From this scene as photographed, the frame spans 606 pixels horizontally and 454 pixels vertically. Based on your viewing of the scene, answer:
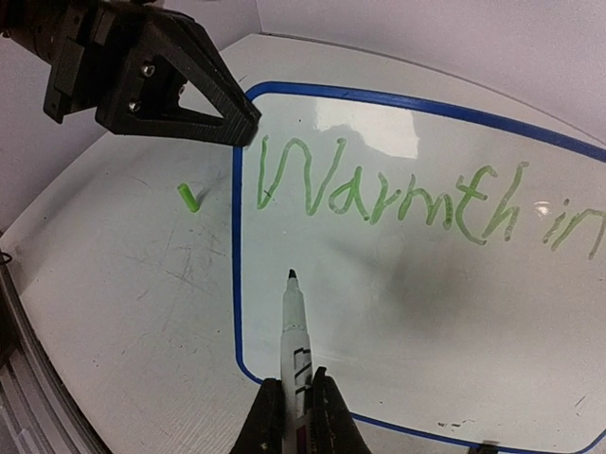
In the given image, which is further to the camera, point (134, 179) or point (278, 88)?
point (134, 179)

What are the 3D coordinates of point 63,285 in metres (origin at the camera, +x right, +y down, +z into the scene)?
(-0.292, 0.071, 0.337)

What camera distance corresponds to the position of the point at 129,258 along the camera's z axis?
1.137ft

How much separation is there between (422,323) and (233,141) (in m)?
0.138

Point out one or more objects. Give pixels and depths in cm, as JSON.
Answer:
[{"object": "white marker", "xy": [294, 322], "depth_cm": 11.1}]

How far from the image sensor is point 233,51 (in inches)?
25.51

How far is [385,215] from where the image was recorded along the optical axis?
0.148m

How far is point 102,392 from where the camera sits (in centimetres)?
25.7

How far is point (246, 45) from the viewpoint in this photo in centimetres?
65.3

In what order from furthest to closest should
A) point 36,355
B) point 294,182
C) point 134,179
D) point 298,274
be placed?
1. point 134,179
2. point 36,355
3. point 298,274
4. point 294,182

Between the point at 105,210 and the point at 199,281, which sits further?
the point at 105,210

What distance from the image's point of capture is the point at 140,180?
0.426 meters

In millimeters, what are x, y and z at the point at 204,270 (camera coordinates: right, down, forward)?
(-94, 43, 325)

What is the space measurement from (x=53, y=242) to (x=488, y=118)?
0.511 metres

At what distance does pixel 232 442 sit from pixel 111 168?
0.429 metres

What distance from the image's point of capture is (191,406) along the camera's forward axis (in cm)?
24.6

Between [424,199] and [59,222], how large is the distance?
0.492 meters

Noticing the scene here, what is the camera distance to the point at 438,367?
168 millimetres
